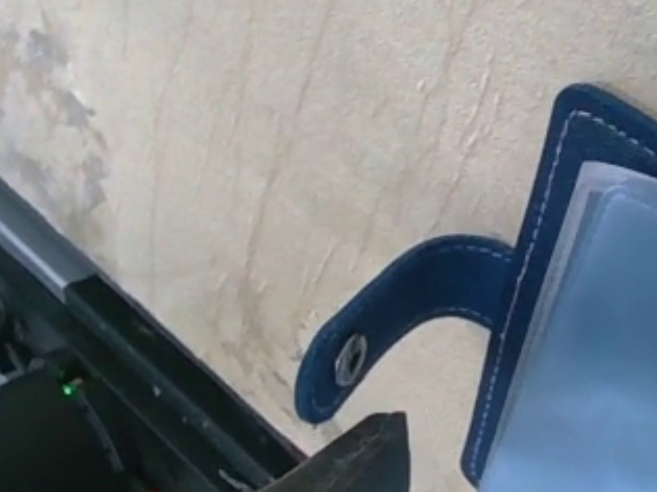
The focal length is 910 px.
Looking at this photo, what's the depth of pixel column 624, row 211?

5.4 in

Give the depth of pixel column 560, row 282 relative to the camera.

6.0 in

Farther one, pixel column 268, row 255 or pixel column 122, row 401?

pixel column 122, row 401

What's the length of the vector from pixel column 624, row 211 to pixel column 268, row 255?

5.0 in

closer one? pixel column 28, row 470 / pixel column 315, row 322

pixel column 315, row 322

